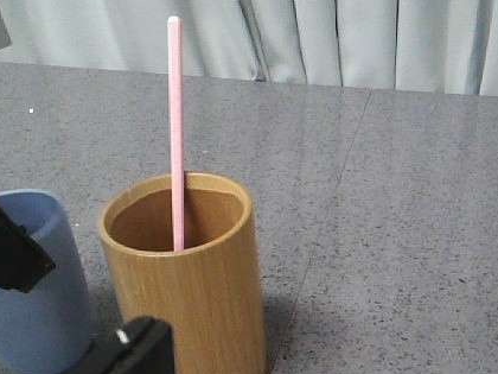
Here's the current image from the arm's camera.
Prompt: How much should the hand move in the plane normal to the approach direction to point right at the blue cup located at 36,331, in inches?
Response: The gripper should go 7.2 in to the left and 5.2 in down.

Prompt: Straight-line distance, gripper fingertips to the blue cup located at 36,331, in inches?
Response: Estimated at 11.9 in.

